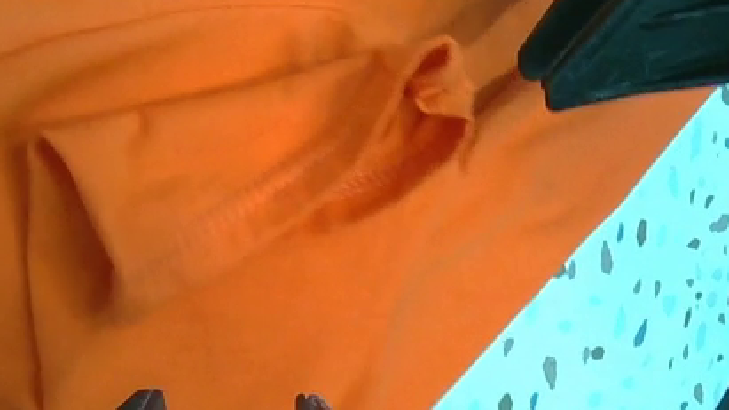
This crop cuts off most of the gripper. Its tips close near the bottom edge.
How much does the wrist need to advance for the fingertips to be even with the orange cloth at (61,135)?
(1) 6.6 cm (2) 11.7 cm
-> 1
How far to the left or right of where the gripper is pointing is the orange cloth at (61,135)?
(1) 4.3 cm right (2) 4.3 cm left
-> 2
